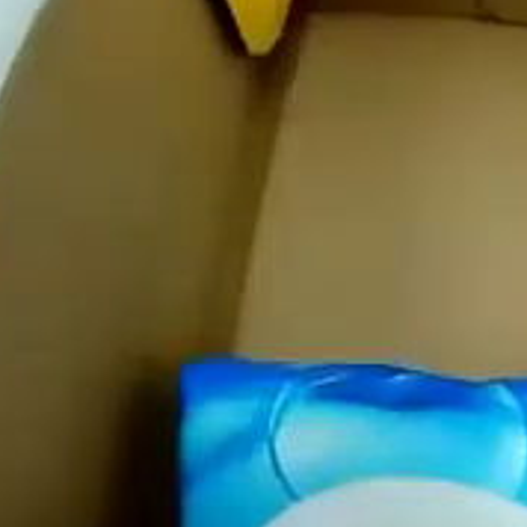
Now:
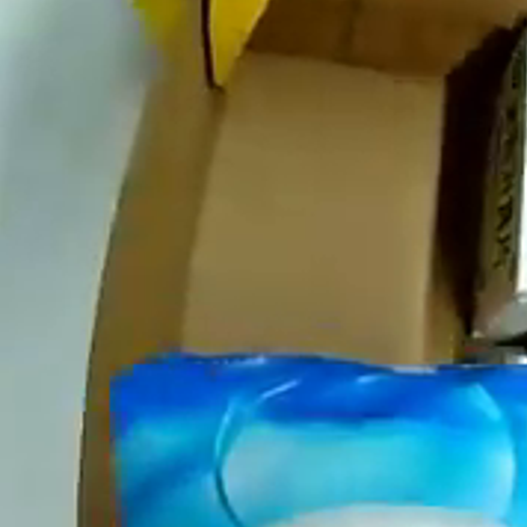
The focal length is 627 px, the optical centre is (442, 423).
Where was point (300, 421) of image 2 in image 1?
moved
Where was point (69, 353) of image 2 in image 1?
hidden
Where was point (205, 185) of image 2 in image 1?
[259, 241]
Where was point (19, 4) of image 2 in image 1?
[16, 7]
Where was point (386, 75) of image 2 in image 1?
out of view
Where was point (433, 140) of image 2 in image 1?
out of view
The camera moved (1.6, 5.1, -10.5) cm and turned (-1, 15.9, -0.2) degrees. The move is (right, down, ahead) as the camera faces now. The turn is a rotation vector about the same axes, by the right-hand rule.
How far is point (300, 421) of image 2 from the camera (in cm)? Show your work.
Same point in image 1: it moved, so can't triangulate
Depth ~ 7.0 cm
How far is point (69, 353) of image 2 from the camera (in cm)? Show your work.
Same point in image 1: hidden, so can't triangulate
Depth ~ 21.5 cm
